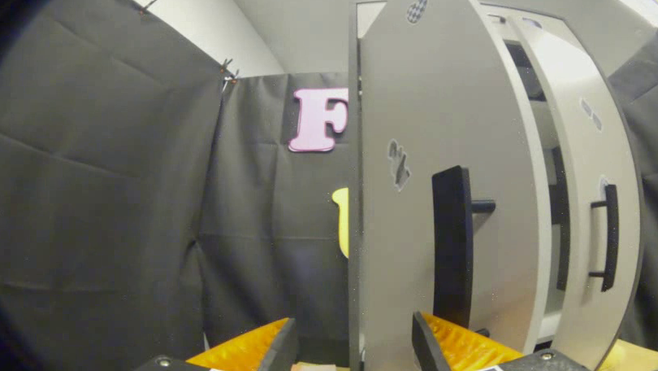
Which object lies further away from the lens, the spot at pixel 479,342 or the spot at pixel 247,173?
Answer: spot at pixel 247,173
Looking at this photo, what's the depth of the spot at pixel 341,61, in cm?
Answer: 271.6
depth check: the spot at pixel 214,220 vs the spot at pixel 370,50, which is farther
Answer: spot at pixel 214,220
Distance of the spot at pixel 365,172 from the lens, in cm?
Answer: 38.3
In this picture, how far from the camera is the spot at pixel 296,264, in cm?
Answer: 85.9
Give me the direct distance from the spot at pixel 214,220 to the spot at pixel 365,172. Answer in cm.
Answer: 74.6
